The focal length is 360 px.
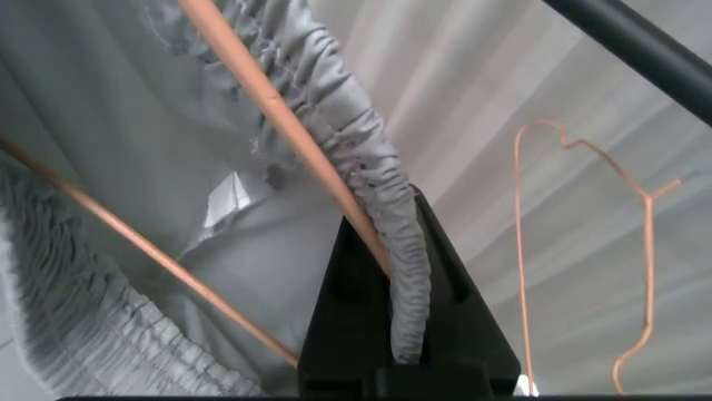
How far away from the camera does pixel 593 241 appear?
0.912m

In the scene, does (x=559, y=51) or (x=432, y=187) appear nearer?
(x=559, y=51)

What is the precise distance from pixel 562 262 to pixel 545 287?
0.379 ft

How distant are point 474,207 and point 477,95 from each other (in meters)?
0.330

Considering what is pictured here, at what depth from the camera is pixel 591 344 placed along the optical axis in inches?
42.17

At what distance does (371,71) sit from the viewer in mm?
1106

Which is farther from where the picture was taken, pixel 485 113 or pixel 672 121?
pixel 485 113

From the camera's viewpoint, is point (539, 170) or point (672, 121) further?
point (539, 170)

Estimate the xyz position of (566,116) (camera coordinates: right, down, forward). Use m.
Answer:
(0.492, -0.193, 0.836)

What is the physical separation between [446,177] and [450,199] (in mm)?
73

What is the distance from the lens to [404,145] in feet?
3.714

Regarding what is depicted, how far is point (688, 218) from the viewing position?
0.787 m

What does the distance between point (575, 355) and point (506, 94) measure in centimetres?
84.4

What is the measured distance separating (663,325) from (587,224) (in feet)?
1.106

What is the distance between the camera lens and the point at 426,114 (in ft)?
3.455

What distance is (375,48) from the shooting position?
41.71 inches

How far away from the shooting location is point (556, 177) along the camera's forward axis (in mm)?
901

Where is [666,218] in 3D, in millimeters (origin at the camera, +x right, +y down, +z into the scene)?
(701, 43, 806)

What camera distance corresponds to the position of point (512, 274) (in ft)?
3.586

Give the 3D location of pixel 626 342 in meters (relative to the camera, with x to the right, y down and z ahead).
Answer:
(0.760, 0.398, 1.001)

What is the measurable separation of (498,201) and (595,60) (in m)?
0.410
